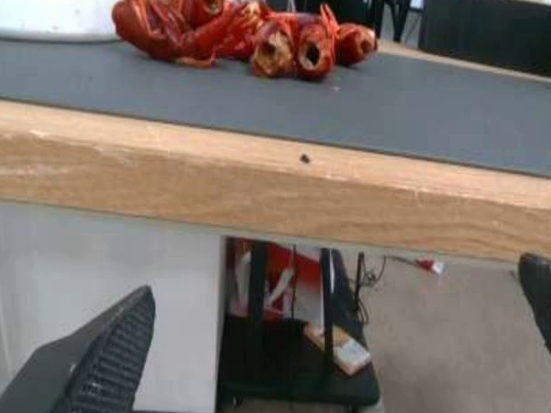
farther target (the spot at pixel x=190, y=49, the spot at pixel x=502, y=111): spot at pixel x=502, y=111
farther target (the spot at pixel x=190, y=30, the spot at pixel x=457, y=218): spot at pixel x=190, y=30
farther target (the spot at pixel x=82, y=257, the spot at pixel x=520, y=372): spot at pixel x=520, y=372
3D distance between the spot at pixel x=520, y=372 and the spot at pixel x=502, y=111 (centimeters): 132.8
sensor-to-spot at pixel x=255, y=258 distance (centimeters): 108.8
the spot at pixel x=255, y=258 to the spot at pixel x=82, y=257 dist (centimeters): 38.9
